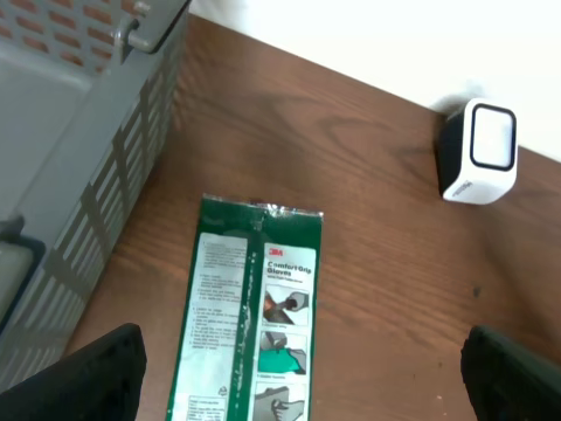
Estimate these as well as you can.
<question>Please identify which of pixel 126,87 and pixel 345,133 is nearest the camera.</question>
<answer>Pixel 126,87.</answer>
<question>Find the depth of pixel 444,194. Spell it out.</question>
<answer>Fifty-one centimetres.</answer>
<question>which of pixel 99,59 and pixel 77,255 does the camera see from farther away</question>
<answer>Pixel 99,59.</answer>
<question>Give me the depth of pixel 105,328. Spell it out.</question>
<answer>Thirty-seven centimetres.</answer>
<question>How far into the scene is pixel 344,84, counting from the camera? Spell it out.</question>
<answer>Fifty-five centimetres.</answer>
